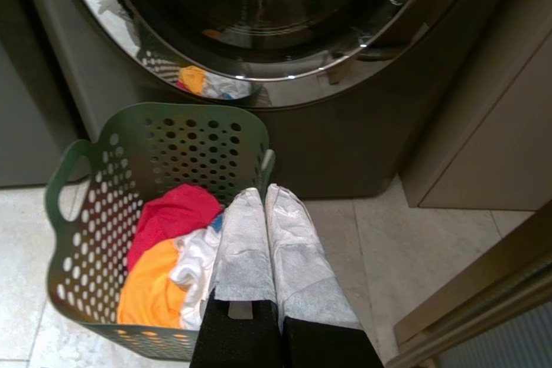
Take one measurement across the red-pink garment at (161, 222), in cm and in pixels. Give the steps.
True size ≈ 17.9 cm
Edges: (133, 239), (211, 194)
Size in the image = sqrt((211 - 133)^2 + (239 - 194)^2) = 90 px
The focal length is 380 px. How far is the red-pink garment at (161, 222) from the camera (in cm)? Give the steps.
Distance = focal length * true size / size in the image = 380 * 17.9 / 90 = 75.6 cm
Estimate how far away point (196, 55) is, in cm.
57.3
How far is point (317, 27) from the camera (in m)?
0.56
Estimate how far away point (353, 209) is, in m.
0.90
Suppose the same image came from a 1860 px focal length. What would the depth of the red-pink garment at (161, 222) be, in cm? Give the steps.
Distance = focal length * true size / size in the image = 1860 * 17.9 / 90 = 369.9 cm
